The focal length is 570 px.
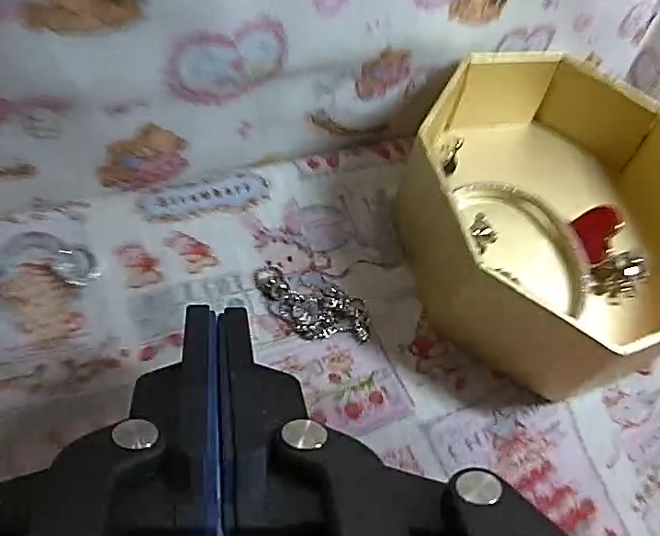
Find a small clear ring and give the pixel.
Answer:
(72, 267)

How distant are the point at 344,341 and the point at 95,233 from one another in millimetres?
84

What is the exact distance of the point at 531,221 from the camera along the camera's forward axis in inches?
8.34

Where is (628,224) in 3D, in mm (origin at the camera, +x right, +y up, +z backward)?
(132, 13, -223)

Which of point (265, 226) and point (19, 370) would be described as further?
point (265, 226)

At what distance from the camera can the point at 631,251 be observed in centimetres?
21.5

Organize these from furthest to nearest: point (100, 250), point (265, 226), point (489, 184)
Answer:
point (489, 184) → point (265, 226) → point (100, 250)

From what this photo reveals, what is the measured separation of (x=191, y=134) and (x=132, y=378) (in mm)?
77

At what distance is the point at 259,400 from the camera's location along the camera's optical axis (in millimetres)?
91

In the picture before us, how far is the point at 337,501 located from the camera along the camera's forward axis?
71mm

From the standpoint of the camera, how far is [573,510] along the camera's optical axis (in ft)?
0.530

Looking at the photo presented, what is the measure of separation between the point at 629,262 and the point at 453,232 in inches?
3.41

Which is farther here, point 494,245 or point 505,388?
point 494,245

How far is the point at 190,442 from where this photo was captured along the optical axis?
0.262 ft

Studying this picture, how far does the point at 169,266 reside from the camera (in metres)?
0.167

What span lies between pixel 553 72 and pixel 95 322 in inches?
7.97

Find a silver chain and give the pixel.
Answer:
(316, 308)

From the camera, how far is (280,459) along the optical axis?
0.079m

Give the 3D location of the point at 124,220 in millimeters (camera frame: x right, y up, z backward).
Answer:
(-65, 14, -170)
